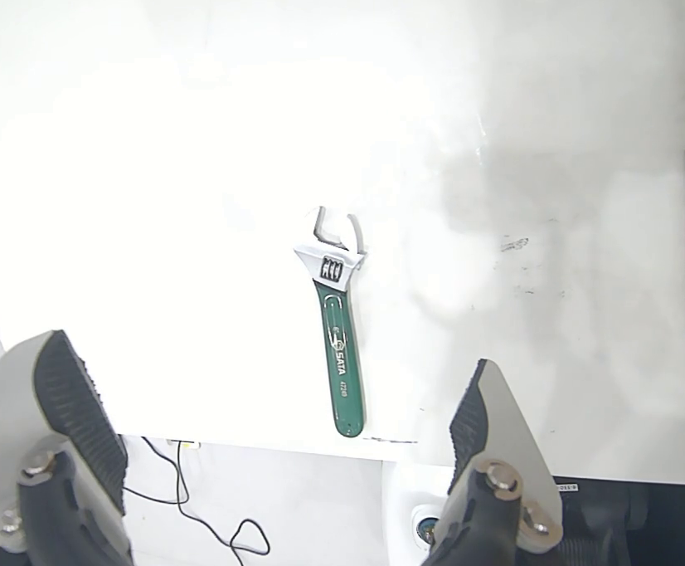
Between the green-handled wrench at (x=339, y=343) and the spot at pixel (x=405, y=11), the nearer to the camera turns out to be the spot at pixel (x=405, y=11).
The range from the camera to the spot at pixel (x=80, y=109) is 25.1 centimeters.
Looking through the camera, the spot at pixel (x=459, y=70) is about 21.5 centimeters away.
